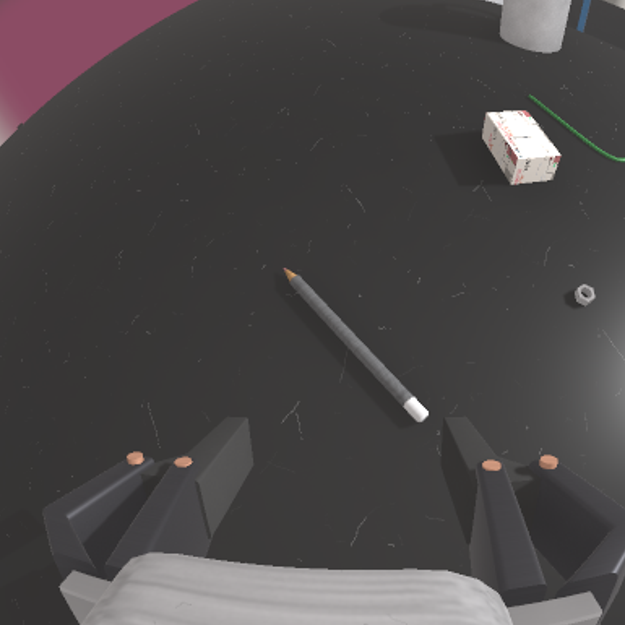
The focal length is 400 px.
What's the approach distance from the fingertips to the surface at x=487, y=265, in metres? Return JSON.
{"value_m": 0.161}
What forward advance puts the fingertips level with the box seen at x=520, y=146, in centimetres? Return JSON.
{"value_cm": 18.9}
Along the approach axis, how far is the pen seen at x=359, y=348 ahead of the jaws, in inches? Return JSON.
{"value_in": 4.8}
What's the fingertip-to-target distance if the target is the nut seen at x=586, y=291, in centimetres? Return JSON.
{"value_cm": 22.1}
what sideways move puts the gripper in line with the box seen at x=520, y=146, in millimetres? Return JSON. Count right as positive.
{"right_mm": 130}
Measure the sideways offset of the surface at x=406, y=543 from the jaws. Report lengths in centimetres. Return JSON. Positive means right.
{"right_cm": 2.9}
